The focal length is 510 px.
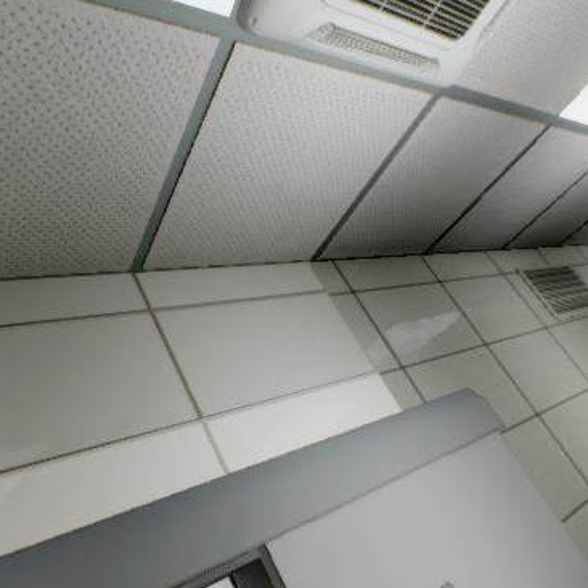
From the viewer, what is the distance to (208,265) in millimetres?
2305

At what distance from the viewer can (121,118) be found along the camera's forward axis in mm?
1511

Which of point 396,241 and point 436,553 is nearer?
point 436,553

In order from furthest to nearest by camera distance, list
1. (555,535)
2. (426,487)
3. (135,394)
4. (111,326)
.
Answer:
1. (555,535)
2. (426,487)
3. (111,326)
4. (135,394)

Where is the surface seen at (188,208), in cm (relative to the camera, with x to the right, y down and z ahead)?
(-40, -31, 195)

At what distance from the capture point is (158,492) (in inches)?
60.8

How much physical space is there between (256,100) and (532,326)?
2690 millimetres

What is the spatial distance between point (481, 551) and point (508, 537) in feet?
0.65

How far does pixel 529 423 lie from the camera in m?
2.83

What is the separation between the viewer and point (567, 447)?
2871 millimetres

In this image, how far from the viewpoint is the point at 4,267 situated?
1.71 meters

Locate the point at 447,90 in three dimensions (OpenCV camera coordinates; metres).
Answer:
(0.60, -0.79, 2.21)

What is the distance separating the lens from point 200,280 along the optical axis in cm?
227

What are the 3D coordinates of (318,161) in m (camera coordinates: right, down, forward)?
(0.09, -0.51, 2.12)

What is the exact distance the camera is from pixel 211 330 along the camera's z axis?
2.11 metres

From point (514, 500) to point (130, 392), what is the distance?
172cm

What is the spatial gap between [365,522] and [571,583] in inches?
40.4

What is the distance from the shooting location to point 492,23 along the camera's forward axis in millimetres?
1924

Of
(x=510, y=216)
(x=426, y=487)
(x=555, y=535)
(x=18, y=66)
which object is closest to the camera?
(x=18, y=66)

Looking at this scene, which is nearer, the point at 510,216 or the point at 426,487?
the point at 426,487

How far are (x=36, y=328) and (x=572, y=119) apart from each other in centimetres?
282

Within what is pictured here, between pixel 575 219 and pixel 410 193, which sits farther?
pixel 575 219

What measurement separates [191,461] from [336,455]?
1.75ft
